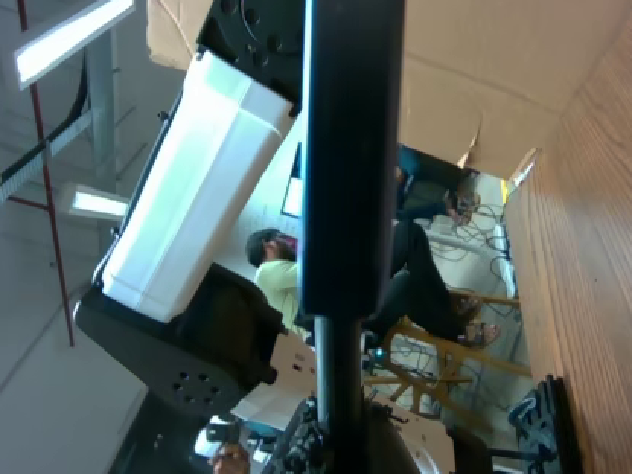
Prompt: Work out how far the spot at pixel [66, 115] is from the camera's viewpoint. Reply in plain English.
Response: The camera is separated from the spot at pixel [66, 115] by 4.10 meters.

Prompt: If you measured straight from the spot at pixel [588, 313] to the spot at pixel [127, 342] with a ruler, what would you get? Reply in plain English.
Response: A string stretched from the spot at pixel [588, 313] to the spot at pixel [127, 342] would measure 0.47 meters.

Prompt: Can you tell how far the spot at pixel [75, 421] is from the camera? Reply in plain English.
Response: The camera is separated from the spot at pixel [75, 421] by 4.75 meters.

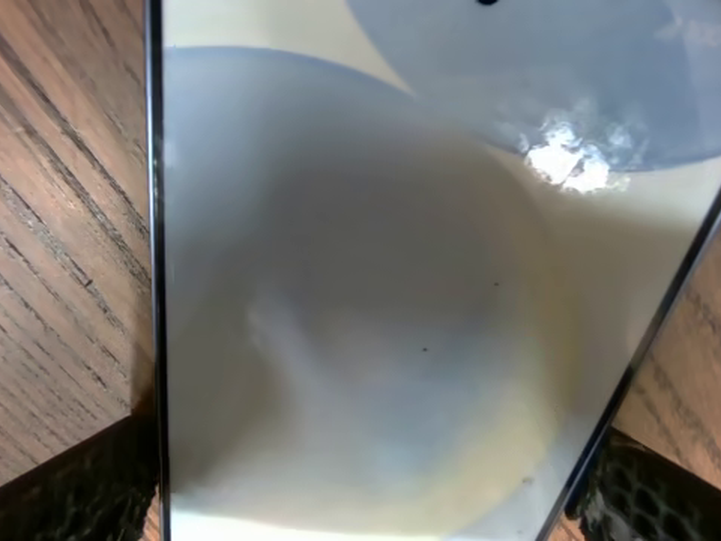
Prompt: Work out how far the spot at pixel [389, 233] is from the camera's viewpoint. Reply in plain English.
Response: The camera is separated from the spot at pixel [389, 233] by 0.08 meters.

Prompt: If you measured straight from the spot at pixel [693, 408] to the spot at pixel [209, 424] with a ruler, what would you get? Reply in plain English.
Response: A string stretched from the spot at pixel [693, 408] to the spot at pixel [209, 424] would measure 0.09 meters.

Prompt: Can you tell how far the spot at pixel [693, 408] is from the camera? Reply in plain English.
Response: The camera is separated from the spot at pixel [693, 408] by 0.09 meters.

